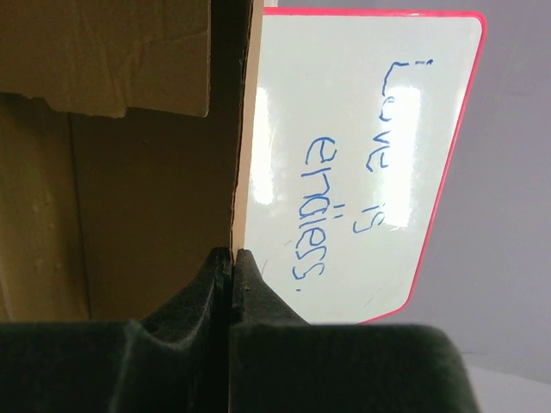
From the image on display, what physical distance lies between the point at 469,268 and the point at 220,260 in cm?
63.7

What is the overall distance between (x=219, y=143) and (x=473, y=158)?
0.525 m

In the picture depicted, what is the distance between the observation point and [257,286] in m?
0.100

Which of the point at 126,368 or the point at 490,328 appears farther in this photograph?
the point at 490,328

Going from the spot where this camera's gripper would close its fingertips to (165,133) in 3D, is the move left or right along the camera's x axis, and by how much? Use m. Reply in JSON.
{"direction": "left", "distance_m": 0.029}

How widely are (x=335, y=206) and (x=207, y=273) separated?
336 millimetres

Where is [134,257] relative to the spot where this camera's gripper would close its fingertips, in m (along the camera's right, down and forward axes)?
(-0.053, 0.006, 0.031)

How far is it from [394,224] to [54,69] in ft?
1.481

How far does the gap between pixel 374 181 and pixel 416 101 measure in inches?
3.87

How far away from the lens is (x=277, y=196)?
0.389 m

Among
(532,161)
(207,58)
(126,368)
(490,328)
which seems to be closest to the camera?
(126,368)

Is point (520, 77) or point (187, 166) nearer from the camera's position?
point (187, 166)

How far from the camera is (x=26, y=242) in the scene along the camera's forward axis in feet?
0.509

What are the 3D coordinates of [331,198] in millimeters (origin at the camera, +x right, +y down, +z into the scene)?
(61, -9, 426)

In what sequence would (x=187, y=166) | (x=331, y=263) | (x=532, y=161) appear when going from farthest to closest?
(x=532, y=161)
(x=331, y=263)
(x=187, y=166)

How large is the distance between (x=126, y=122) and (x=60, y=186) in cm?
4.7

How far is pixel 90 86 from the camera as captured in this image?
10.9 cm

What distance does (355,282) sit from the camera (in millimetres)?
515

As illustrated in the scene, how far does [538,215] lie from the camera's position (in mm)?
579

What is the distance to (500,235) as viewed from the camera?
2.001 ft

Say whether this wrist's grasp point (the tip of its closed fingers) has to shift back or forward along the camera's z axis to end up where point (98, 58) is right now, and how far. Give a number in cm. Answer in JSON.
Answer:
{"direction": "back", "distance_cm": 4.4}

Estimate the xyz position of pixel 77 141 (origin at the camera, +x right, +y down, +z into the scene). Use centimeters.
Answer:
(-9.2, -3.0, 16.7)

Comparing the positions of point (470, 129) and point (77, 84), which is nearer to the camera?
point (77, 84)

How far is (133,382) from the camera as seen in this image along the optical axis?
0.106ft

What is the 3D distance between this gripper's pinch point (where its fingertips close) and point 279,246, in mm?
275

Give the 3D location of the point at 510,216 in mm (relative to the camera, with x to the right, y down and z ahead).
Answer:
(356, 15, 591)

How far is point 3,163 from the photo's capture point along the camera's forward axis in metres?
0.138
